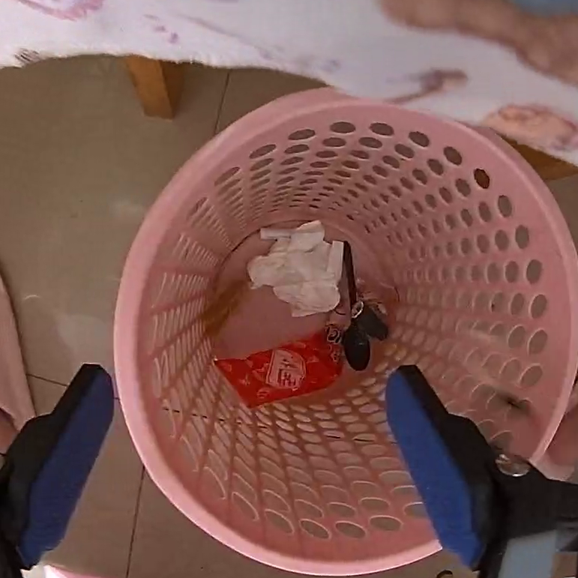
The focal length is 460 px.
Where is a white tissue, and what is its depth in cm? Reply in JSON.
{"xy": [302, 268], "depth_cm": 39.8}
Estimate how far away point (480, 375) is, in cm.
27.6
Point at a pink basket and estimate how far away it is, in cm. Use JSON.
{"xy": [306, 485], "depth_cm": 26.4}
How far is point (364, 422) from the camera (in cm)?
34.0
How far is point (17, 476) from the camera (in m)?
0.07
